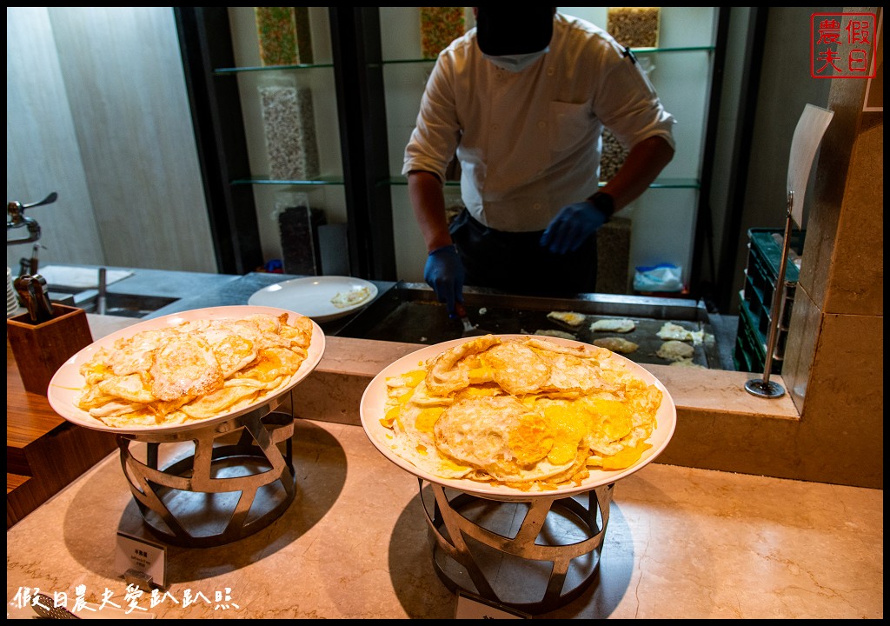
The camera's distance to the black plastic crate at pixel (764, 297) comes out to 3.9 ft.
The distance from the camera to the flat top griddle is 4.5 ft.
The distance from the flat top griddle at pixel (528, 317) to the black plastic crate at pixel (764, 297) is 1.4 ft.
